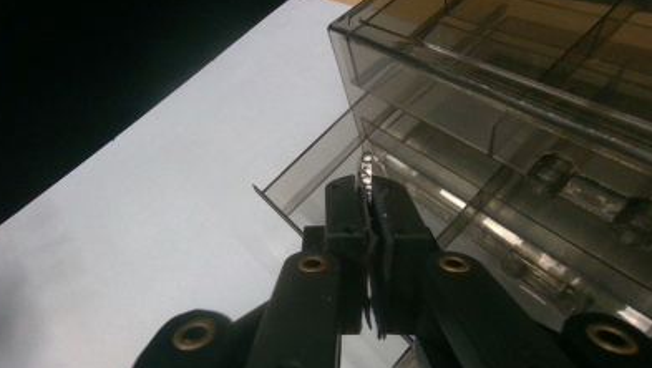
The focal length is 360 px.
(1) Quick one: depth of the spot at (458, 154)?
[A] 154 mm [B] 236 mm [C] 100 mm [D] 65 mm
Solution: [A]
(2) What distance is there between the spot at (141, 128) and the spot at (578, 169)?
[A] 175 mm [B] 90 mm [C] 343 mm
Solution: [C]
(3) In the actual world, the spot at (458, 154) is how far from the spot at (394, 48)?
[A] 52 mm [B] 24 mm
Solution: [A]
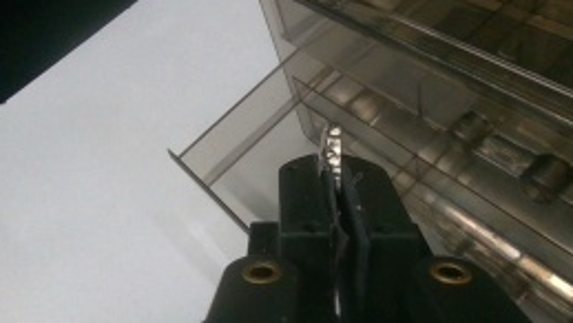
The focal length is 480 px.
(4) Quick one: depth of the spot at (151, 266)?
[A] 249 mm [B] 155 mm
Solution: [A]
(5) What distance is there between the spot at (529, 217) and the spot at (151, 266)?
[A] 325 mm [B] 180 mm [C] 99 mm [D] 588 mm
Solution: [B]
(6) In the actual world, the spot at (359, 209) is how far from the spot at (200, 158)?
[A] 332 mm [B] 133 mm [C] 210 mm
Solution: [B]
